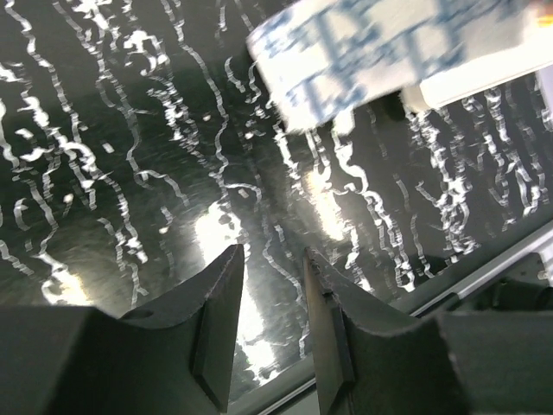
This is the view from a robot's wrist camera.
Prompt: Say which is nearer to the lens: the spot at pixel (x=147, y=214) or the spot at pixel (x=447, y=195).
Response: The spot at pixel (x=147, y=214)

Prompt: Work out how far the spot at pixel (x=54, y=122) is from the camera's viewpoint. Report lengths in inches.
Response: 12.2 in

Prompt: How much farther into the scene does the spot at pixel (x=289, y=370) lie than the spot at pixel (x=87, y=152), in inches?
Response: 2.3 in

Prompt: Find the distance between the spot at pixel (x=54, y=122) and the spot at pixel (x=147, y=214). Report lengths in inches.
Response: 4.7 in

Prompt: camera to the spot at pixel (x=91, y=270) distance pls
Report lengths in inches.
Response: 12.4 in

